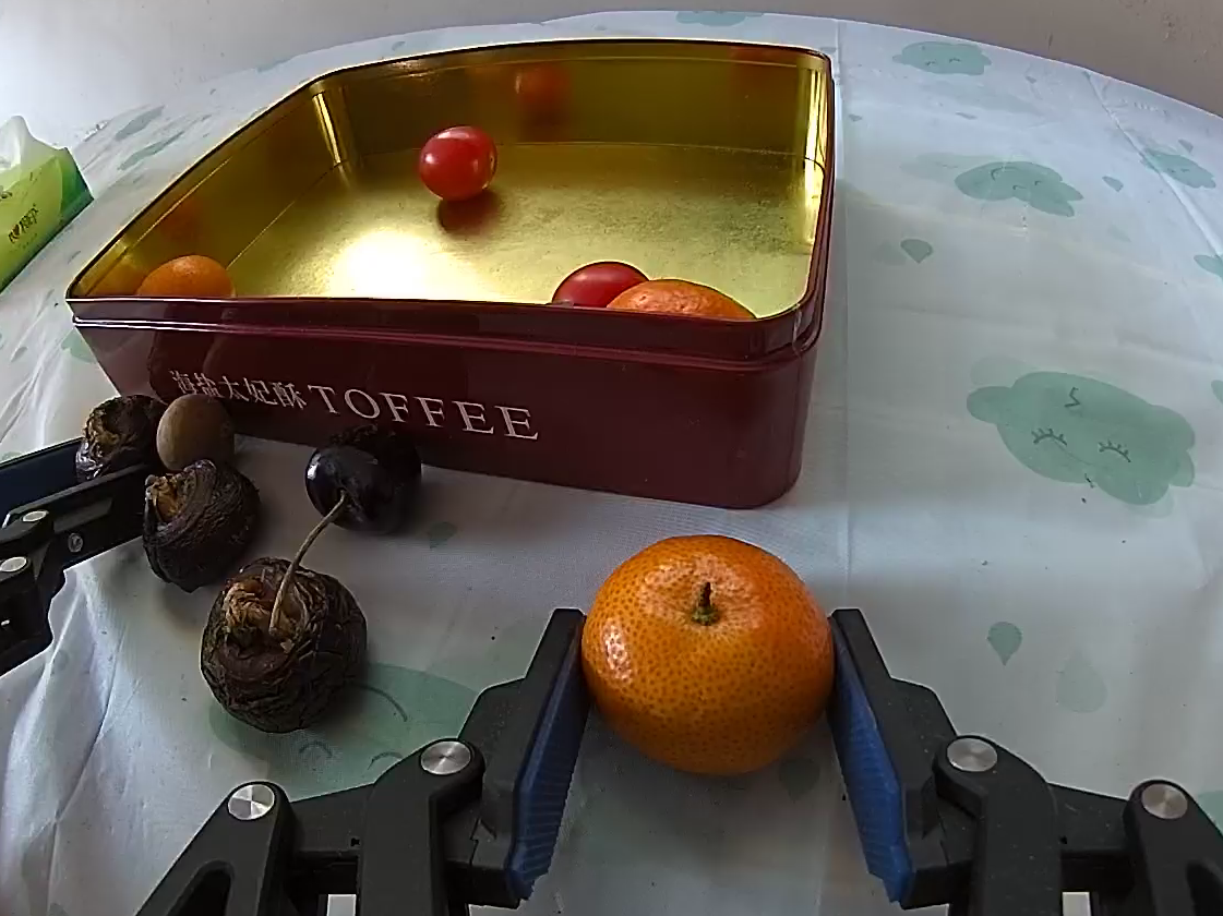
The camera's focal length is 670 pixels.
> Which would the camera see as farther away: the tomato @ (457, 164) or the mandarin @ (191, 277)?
the tomato
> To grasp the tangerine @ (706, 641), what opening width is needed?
about 4.0 centimeters
